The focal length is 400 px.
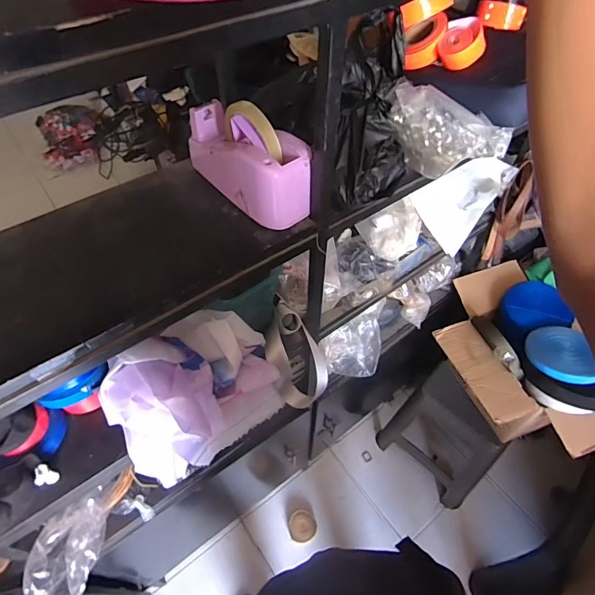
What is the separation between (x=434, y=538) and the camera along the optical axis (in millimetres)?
1358

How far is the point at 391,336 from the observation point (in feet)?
3.486

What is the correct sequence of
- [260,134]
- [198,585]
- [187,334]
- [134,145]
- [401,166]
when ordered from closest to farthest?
[260,134] < [401,166] < [187,334] < [198,585] < [134,145]

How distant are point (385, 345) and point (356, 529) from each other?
0.732 metres

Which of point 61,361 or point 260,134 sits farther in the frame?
point 260,134

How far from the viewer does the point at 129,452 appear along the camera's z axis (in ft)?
1.990

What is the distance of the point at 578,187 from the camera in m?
0.226

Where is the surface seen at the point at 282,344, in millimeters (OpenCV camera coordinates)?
(-27, 83, 708)

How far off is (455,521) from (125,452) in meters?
1.230

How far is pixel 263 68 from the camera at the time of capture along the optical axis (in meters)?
1.090

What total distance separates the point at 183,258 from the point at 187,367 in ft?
0.634

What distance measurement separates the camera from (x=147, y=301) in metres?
0.450

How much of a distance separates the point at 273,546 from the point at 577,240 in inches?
54.82

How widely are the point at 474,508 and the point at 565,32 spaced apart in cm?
154.8

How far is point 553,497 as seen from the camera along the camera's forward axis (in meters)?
1.404

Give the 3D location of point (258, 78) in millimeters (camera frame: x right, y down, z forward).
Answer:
(-111, -614, 1116)

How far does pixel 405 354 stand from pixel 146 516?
1.172 metres

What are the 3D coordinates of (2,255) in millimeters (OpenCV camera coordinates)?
(-358, -51, 483)

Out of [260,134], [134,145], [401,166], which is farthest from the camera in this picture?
[134,145]

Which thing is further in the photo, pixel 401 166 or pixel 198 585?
pixel 198 585

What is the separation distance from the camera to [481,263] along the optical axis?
3.579ft

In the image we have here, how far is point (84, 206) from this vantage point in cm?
54.7

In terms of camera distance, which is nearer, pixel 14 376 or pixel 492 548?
pixel 14 376
